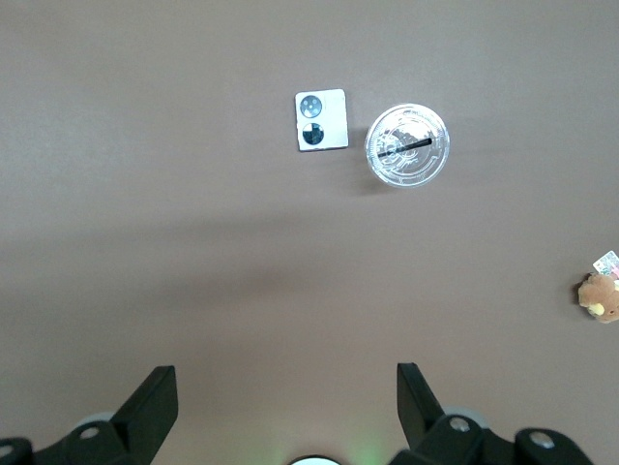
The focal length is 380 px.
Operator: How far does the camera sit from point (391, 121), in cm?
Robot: 44.3 cm
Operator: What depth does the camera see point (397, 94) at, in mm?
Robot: 561 mm
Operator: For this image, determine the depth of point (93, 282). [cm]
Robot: 63.7 cm
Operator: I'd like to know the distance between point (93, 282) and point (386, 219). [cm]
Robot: 50.6 cm
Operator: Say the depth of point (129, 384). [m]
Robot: 0.675 m
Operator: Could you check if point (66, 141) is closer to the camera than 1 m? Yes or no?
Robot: yes
